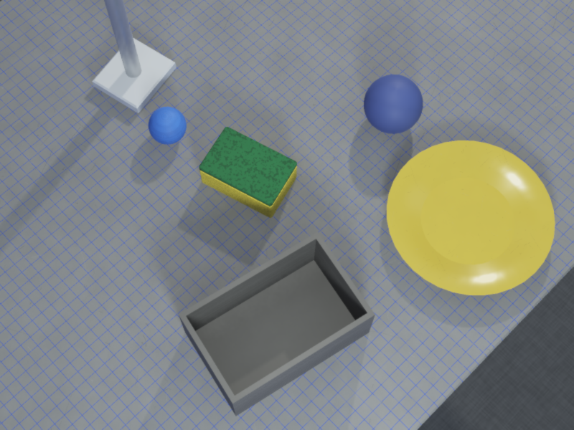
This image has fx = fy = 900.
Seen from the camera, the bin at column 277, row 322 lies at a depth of 945 mm.
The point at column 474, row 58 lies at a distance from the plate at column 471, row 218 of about 210 mm.
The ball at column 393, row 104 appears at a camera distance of 980 mm.
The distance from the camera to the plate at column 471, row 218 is 991 mm.
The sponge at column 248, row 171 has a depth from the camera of 973 mm.
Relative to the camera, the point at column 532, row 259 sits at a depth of 960 mm.
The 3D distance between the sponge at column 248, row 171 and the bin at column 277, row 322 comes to 166 mm.
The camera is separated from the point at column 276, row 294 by 957 mm.
